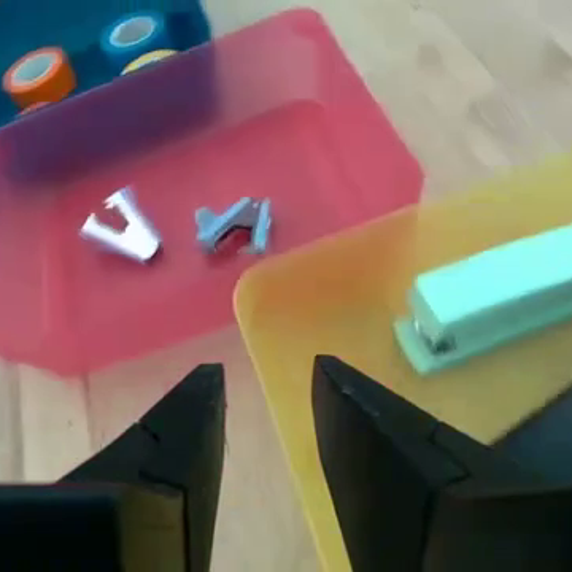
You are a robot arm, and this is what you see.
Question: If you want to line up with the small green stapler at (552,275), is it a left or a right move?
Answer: Right, judging by the image.

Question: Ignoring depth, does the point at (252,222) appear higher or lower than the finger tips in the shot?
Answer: In the shot, the point at (252,222) appears higher than the finger tips.

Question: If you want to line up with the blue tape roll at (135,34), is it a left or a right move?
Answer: Left, judging by the image.

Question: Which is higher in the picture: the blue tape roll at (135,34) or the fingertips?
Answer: In the picture, the blue tape roll at (135,34) appears higher than the fingertips.

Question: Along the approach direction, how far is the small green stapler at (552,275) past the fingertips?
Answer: 12.4 centimeters ahead.

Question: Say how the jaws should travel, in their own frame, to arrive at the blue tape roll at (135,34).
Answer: Shift 8.6 centimeters left, 11.1 centimeters up and 42.2 centimeters forward.

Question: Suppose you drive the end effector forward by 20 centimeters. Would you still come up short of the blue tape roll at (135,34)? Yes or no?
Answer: yes

